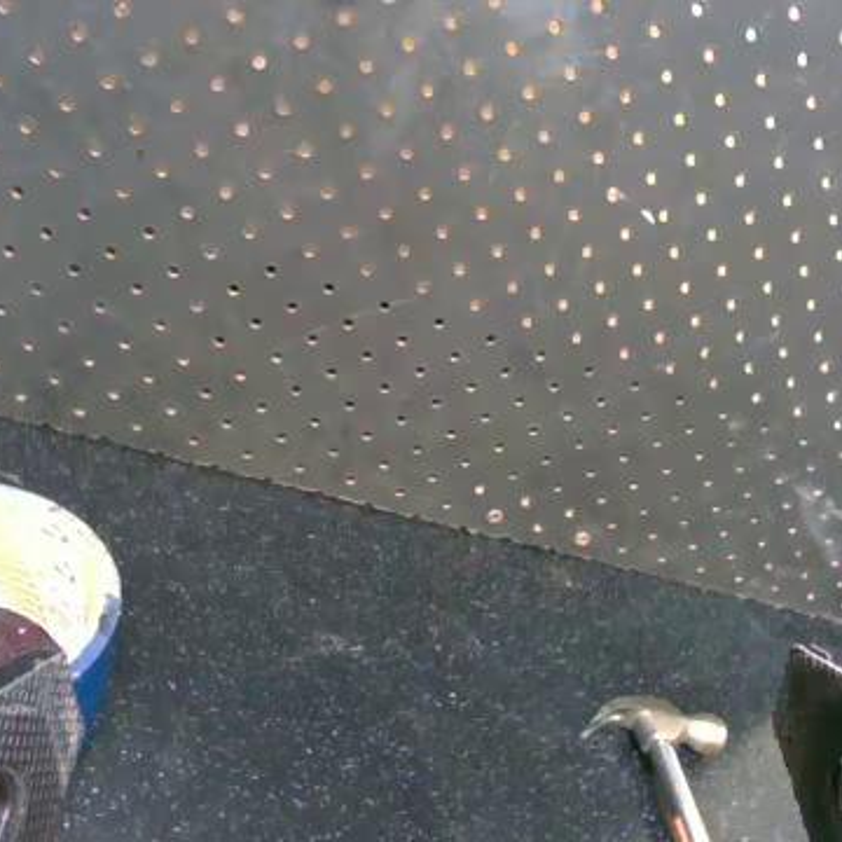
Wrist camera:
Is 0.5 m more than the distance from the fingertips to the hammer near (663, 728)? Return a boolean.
True
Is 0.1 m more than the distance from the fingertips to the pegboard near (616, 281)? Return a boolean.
False
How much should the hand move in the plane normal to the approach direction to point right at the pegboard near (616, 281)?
0.078 m to the right, 0.030 m down
